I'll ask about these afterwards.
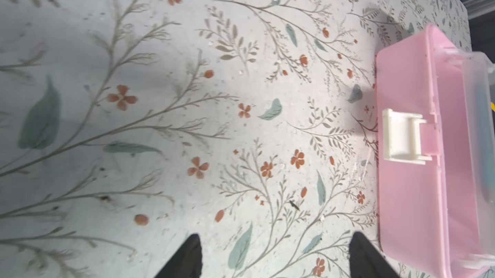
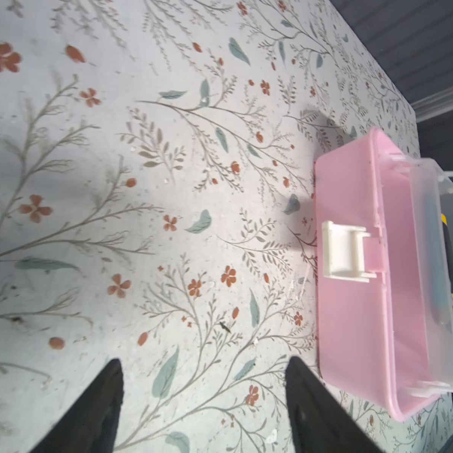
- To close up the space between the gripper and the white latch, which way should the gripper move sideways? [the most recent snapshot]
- right
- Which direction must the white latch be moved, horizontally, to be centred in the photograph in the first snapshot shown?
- left
